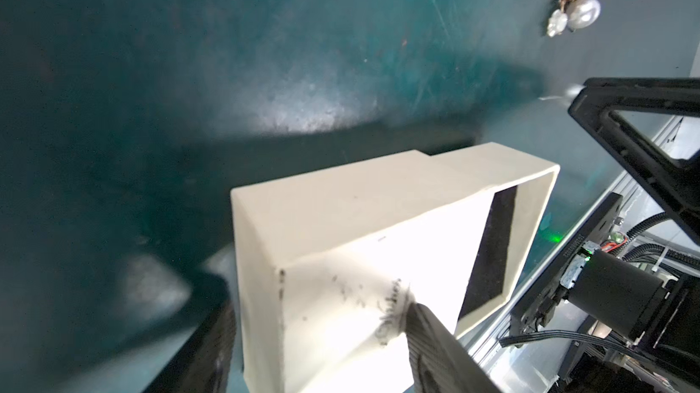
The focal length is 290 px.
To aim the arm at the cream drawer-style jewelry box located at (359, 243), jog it 1.0 centimetres right and 3.6 centimetres up.
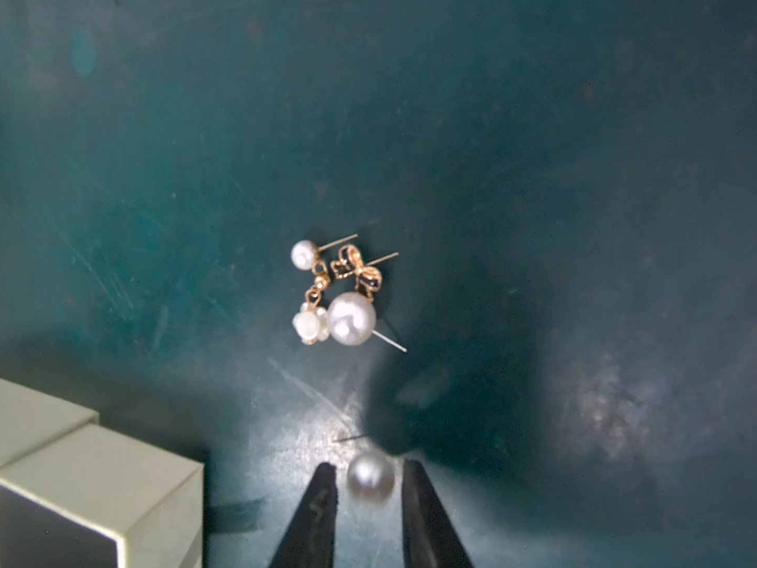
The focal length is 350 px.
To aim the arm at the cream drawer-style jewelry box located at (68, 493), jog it 8.7 centimetres left and 1.1 centimetres down.
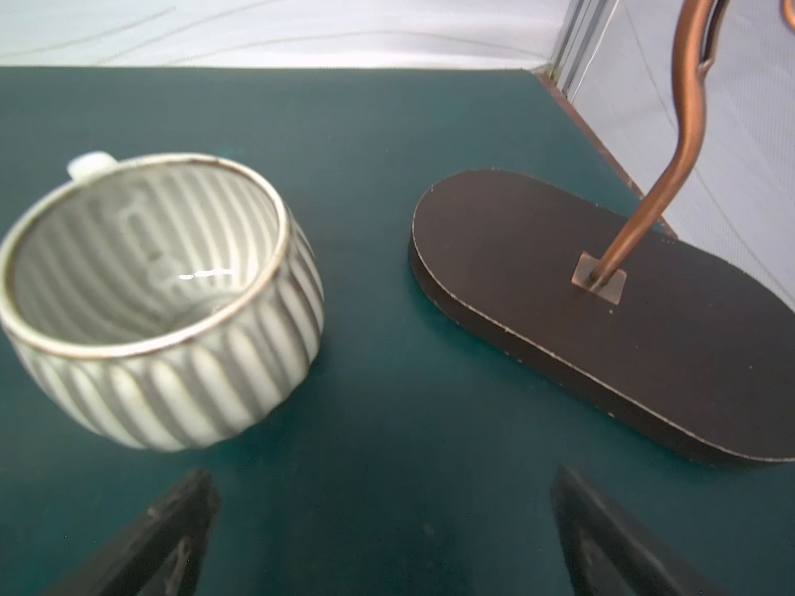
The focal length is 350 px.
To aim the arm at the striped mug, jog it 10.1 centimetres left and 0.3 centimetres up.
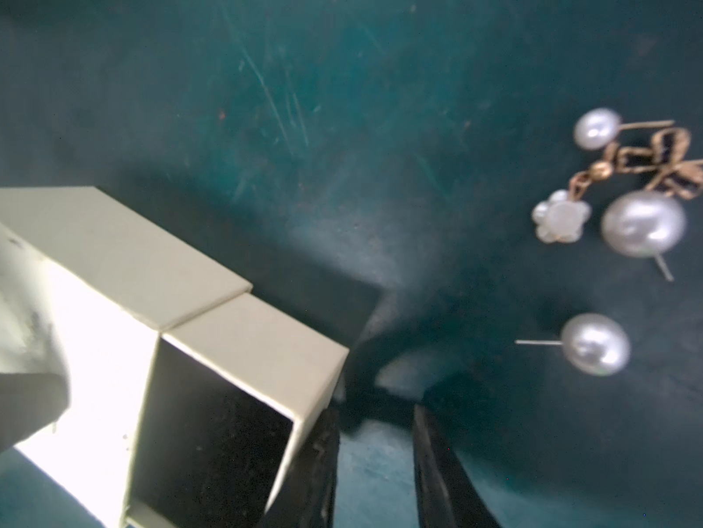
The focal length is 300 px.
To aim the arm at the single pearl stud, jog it 5.7 centimetres right and 3.8 centimetres up.
